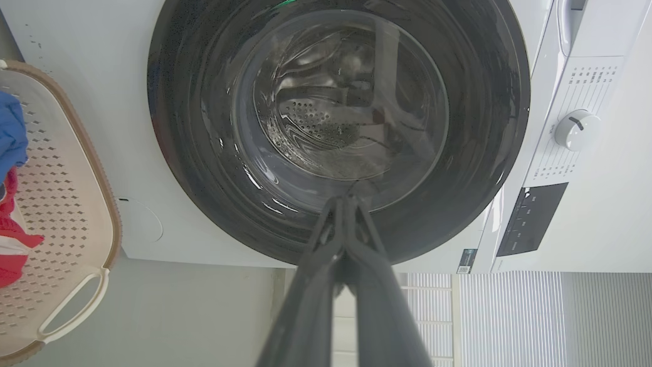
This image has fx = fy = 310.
Checking the point at [160, 276] against the point at [473, 11], the one with less depth is the point at [473, 11].
A string stretched from the point at [640, 143] to the point at [134, 286] would measure 1.02 meters.
The range from the camera to the point at [373, 58] is 0.42 meters.
Along the camera's viewing axis, the point at [640, 143] is 0.43 meters out.
Of the point at [616, 226] and the point at [134, 286], the one with the larger depth is the point at [134, 286].
The distance from the camera to the point at [399, 157] is 0.48 meters.
distance from the point at [160, 276] to the point at [473, 11] is roughly 0.88 meters
